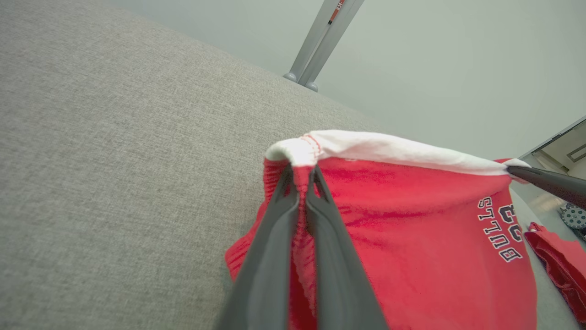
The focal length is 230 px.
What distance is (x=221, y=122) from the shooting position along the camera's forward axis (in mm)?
185

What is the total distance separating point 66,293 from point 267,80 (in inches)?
9.86

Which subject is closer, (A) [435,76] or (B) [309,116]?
(B) [309,116]

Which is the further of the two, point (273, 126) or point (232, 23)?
point (232, 23)

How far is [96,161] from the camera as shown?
0.12 m

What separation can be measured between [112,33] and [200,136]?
149mm

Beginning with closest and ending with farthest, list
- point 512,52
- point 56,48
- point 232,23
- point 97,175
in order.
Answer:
point 97,175 → point 56,48 → point 232,23 → point 512,52

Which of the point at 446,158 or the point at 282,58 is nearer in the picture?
the point at 446,158

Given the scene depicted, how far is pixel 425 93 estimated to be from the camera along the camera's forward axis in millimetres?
671

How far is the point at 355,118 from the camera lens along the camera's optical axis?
31.8cm

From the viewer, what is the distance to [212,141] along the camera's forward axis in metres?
0.17

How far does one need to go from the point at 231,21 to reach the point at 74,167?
51.8cm

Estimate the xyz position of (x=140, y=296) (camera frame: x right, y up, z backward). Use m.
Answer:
(-0.069, -0.063, -0.097)

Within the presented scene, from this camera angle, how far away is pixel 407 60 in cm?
59.3

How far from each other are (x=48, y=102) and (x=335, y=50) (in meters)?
0.57

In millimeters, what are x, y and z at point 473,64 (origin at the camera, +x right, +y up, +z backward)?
(500, 258, -603)

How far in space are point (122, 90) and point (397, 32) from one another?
598mm

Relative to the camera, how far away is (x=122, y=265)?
0.10m

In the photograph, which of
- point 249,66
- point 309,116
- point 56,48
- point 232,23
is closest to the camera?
point 56,48

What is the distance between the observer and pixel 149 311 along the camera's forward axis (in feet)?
0.31

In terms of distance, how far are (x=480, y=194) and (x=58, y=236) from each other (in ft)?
1.02

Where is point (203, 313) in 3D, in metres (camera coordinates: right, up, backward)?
(-0.043, -0.074, -0.104)

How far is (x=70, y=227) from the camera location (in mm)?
100
